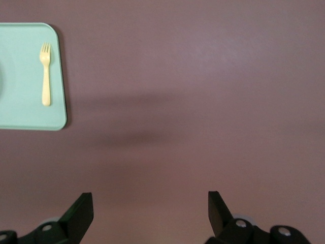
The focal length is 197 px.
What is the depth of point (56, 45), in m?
0.48
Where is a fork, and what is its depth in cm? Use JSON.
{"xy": [45, 76], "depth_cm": 49.8}
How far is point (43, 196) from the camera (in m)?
0.60
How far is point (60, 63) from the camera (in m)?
0.49
